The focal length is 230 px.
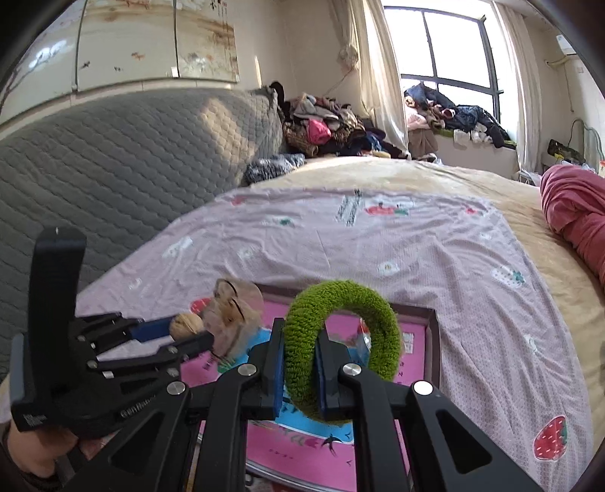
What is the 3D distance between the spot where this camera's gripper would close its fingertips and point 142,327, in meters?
0.143

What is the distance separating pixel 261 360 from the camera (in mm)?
82

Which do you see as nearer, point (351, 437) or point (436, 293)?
point (351, 437)

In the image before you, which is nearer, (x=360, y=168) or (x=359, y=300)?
(x=359, y=300)

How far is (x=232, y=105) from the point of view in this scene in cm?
102.5

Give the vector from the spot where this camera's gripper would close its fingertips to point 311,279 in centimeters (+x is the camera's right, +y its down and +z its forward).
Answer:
(1.6, -1.5, 22.7)

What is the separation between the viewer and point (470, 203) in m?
0.556

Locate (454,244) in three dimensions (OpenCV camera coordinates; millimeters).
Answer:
(306, -40, 387)

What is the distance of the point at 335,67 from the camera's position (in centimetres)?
175.3

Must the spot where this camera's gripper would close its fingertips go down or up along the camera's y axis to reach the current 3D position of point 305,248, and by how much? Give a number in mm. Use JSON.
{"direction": "up", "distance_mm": 68}

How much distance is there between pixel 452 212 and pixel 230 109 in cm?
115.9

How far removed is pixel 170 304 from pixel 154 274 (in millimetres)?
135

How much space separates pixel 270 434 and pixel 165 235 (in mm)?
592

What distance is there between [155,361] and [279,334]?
0.094 meters

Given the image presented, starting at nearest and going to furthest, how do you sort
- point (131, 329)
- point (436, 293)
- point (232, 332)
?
point (131, 329)
point (232, 332)
point (436, 293)

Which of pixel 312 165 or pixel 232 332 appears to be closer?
pixel 232 332

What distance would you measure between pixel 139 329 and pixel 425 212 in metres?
0.624

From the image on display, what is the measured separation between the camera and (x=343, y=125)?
4.988ft

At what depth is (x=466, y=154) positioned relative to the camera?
181.8 centimetres

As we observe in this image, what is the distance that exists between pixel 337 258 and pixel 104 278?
56.5 cm

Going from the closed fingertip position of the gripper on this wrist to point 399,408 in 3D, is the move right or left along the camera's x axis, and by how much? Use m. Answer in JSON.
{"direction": "right", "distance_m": 0.031}

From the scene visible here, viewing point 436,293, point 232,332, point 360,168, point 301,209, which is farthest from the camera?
point 360,168

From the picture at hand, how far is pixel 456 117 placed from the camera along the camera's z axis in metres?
1.707

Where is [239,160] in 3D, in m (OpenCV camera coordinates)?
(-0.311, -0.527, 1.066)

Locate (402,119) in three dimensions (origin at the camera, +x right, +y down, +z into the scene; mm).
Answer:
(987, -1408, 1779)

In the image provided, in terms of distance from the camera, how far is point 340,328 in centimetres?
28.7

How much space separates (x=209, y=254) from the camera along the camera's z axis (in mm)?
483
